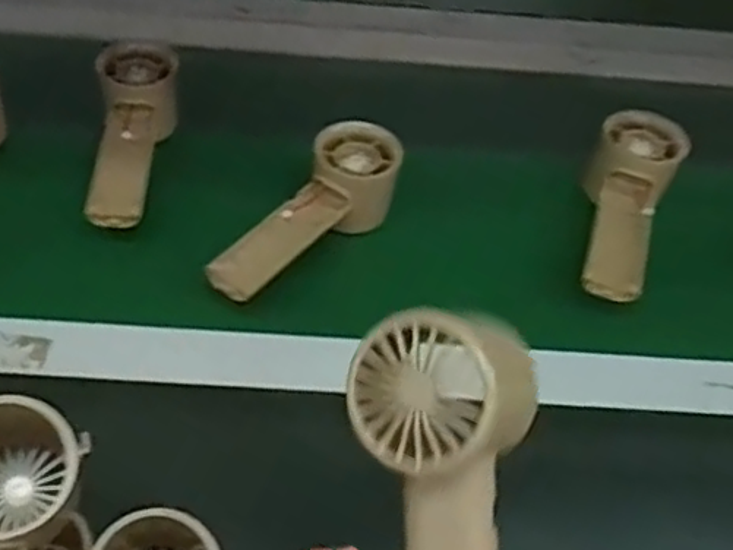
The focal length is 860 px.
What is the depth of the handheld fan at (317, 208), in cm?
55.9
